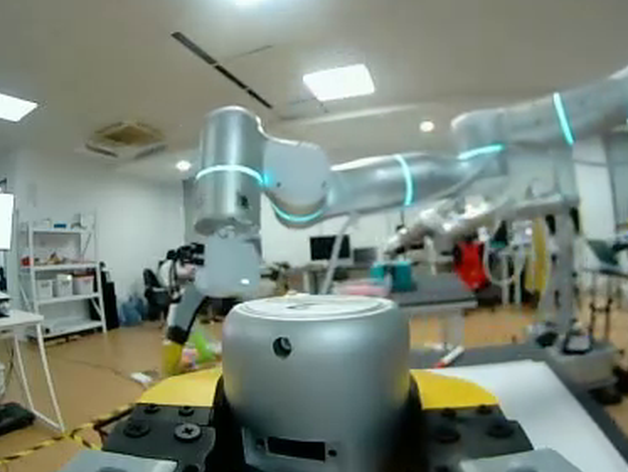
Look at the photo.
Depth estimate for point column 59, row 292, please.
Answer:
approx. 373 centimeters
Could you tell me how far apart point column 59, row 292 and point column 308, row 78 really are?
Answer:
approx. 398 centimeters
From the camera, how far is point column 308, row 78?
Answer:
approx. 313 centimeters
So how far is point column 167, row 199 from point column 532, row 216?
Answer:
approx. 561 centimeters
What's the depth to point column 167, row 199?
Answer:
approx. 586 centimeters
